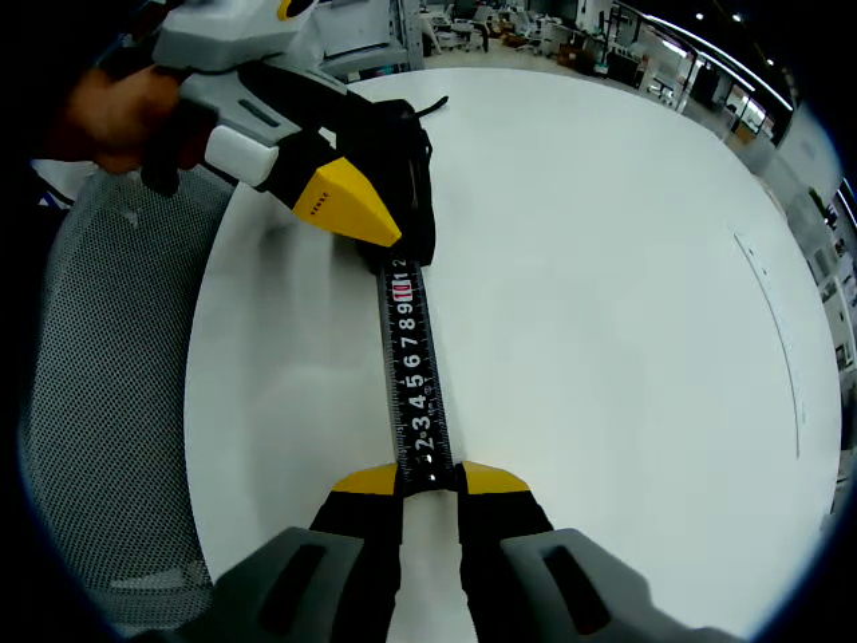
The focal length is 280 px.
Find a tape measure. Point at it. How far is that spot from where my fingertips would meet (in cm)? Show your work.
Where the fingertips would meet: pixel (439, 461), depth ~ 12.5 cm
Tape measure: pixel (418, 418), depth ~ 12.0 cm
Forward = object depth - fingertip depth = 12.0 - 12.5 = -0.5 cm
Right of the fingertips ~ -1.0 cm
Down from the fingertips ~ -2.4 cm
Total distance = sqrt(forward**2 + right**2 + down**2) = sqrt((-0.5)**2 + (-1.0)**2 + (-2.4)**2) = 2.6 cm
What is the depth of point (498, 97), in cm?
26.8
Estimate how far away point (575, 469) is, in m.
0.118
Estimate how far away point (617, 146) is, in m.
0.224
